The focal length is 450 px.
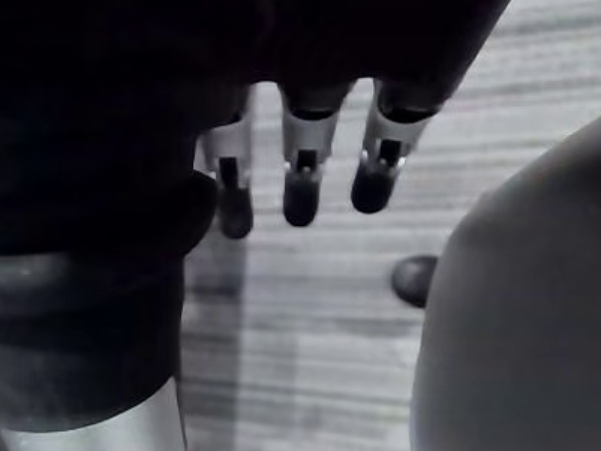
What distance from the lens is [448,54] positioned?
0.248 ft

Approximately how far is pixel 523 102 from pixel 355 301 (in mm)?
295

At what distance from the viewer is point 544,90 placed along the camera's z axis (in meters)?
0.533

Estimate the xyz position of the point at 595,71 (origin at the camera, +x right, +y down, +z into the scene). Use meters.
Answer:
(0.318, -0.164, 0.521)

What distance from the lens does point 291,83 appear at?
70mm

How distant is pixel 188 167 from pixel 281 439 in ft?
1.907

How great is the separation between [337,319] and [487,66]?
343mm

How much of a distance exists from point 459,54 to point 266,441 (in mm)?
586

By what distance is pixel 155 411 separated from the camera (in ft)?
0.220

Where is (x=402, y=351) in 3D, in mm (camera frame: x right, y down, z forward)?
(124, 153, 533)

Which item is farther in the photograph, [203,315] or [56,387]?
[203,315]

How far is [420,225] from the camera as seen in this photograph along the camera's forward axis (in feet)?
1.802

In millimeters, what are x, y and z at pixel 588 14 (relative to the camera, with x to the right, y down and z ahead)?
(312, -226, 531)

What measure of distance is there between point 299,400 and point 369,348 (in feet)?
0.386

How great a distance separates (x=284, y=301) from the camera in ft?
1.928

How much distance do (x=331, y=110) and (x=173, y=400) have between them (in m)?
0.081

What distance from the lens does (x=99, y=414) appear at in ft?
0.195

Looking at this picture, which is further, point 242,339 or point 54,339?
point 242,339

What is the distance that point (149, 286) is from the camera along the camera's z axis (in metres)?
0.060

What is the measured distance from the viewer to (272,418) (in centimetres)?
56.9

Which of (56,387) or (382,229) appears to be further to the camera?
(382,229)
